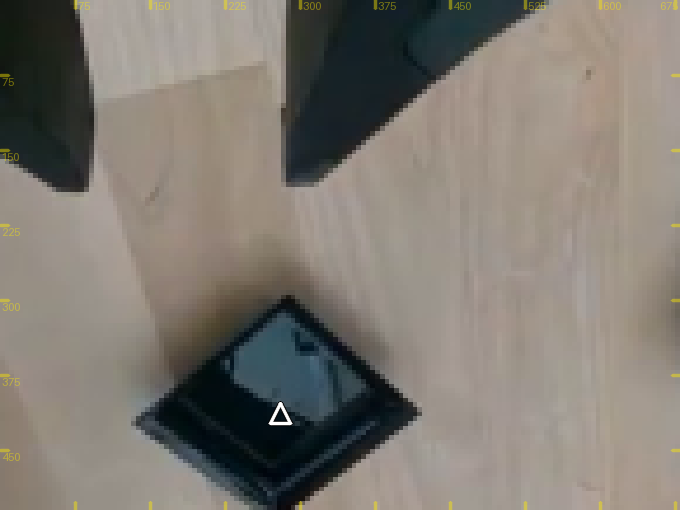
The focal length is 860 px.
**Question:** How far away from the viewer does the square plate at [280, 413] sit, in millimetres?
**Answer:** 272mm

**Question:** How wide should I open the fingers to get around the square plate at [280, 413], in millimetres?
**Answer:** 62mm

